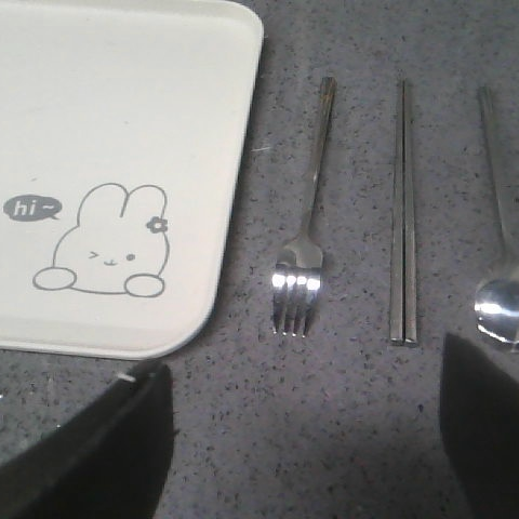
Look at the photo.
Slicing the image top to bottom at a point between the spoon at (x=510, y=305) and the fork at (x=296, y=280), would the spoon at (x=510, y=305) be in the right or left half? Format: JSON
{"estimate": "right"}

To have a horizontal scan of the image reach the fork at (x=296, y=280) before the spoon at (x=510, y=305), should it begin at the left or right edge? Format: JSON
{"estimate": "left"}

To tow the tray at (x=102, y=110) toward the nearer side edge of the picture, do you pull it left? Format: JSON
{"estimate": "yes"}

